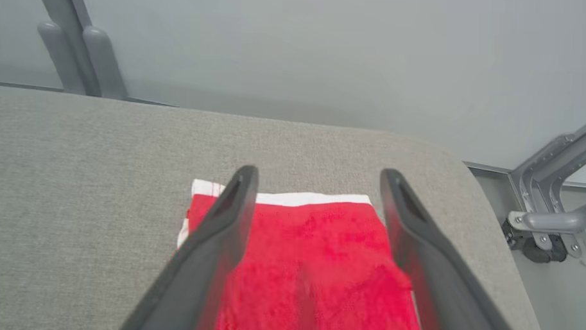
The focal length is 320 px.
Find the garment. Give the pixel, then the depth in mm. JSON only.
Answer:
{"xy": [311, 291], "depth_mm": 190}

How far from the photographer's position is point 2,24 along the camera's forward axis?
1.745 ft

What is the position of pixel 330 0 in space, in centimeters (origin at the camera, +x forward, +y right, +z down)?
(47.5, 5.8, -25.4)

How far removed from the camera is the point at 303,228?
21.8cm

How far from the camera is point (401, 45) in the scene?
0.529m

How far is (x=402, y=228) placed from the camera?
8.2 centimetres

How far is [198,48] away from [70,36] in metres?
0.211

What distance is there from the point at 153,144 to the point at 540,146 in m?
0.868

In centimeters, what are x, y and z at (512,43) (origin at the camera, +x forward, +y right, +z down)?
(51.0, 38.6, -21.4)

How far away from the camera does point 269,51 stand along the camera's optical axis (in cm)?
55.6

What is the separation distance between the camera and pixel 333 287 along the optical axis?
0.193m

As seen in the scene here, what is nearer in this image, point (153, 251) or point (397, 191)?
point (397, 191)

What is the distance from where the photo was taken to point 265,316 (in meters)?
0.175

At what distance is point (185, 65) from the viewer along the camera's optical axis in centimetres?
59.2

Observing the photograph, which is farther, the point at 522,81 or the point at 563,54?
the point at 522,81

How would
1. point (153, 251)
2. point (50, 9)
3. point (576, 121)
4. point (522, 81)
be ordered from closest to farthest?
point (153, 251), point (50, 9), point (522, 81), point (576, 121)

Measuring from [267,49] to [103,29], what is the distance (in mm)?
269
